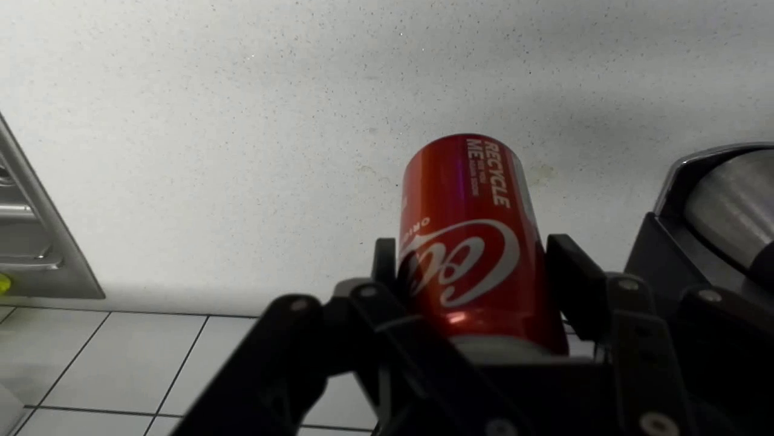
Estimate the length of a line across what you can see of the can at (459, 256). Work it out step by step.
Physical span: about 4.9 cm
Endpoints: (409, 270), (539, 236)
Apparent span = sqrt((539 - 409)^2 + (270 - 236)^2) = 134 px
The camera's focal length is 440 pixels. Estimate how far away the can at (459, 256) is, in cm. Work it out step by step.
Distance from the camera = focal length * physical span / apparent span = 440 * 4.9 / 134 = 16.1 cm
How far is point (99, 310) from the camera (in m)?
0.87
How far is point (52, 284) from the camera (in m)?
0.84
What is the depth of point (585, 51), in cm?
51.5
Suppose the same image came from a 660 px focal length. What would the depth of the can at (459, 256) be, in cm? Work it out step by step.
Distance from the camera = focal length * physical span / apparent span = 660 * 4.9 / 134 = 24.1 cm
